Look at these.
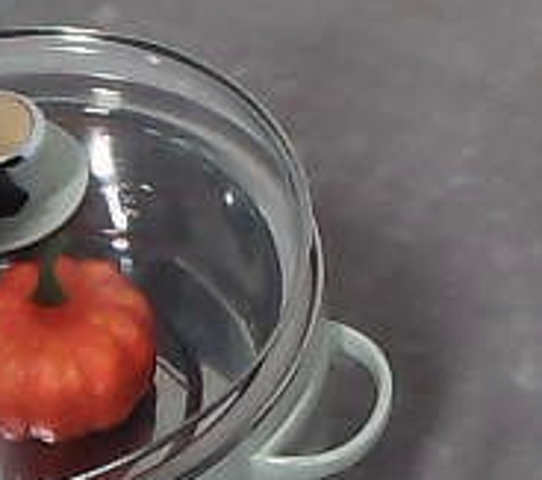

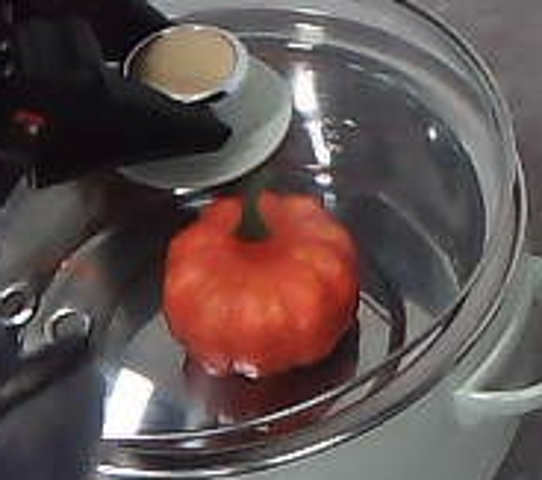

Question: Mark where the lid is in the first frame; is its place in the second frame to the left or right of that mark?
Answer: Right

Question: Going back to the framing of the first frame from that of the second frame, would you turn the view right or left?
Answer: Right

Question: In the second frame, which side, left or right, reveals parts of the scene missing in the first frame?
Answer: Left

